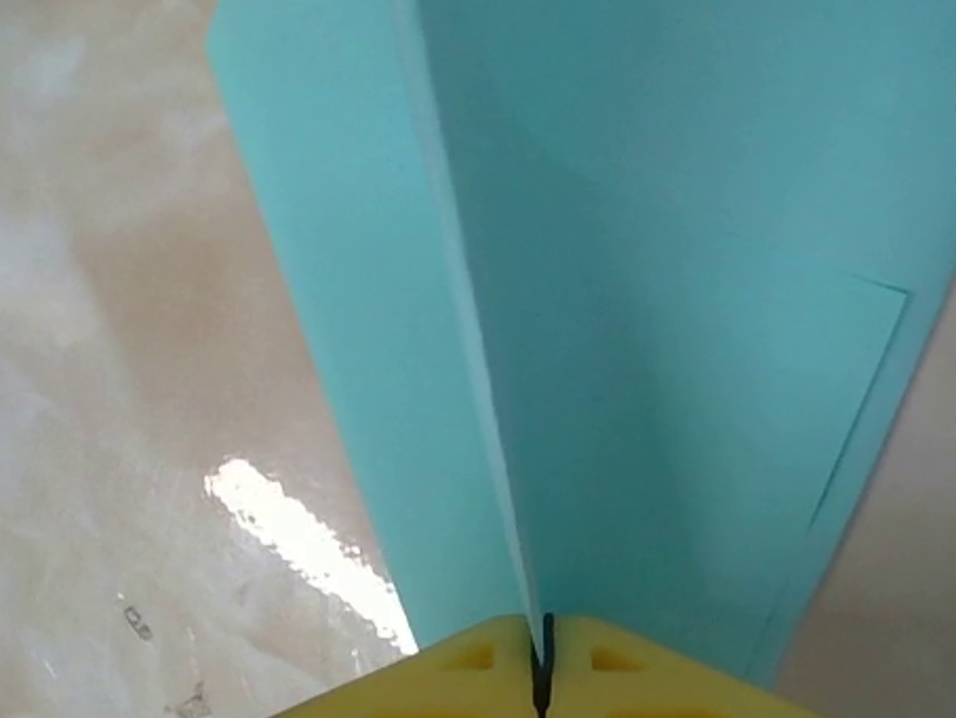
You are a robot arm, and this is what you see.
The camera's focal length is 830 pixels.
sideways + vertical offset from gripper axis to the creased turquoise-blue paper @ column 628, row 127 0.4 in right, 2.1 in up
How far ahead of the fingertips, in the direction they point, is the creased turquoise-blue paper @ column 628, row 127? about 1.2 in
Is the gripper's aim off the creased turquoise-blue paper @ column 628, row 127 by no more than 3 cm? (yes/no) no
